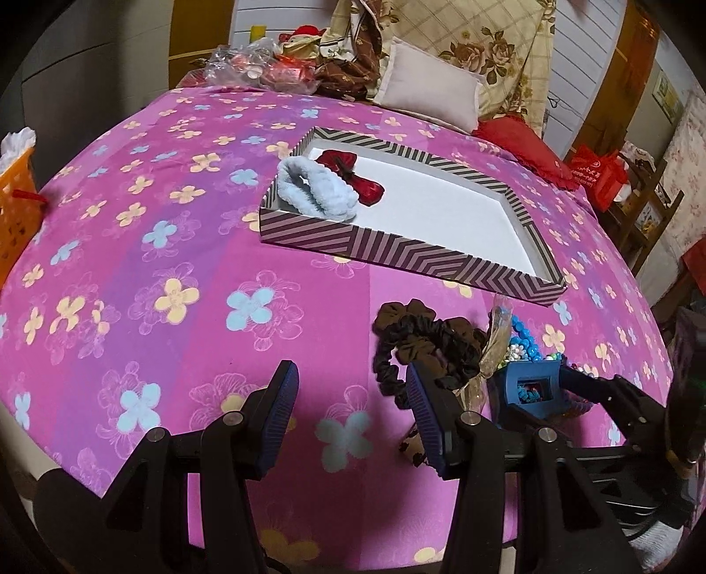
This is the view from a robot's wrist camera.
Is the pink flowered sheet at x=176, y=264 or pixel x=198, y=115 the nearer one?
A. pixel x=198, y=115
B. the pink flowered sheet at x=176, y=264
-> B
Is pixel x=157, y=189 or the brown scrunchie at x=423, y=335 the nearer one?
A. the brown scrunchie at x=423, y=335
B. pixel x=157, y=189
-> A
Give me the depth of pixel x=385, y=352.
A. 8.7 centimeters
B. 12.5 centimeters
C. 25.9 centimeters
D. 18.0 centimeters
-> D
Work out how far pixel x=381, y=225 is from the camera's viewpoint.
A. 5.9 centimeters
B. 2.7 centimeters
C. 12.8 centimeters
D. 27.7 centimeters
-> D
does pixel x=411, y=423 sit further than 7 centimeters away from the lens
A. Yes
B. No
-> A
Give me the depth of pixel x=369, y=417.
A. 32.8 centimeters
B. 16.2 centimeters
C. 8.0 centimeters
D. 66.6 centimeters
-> B
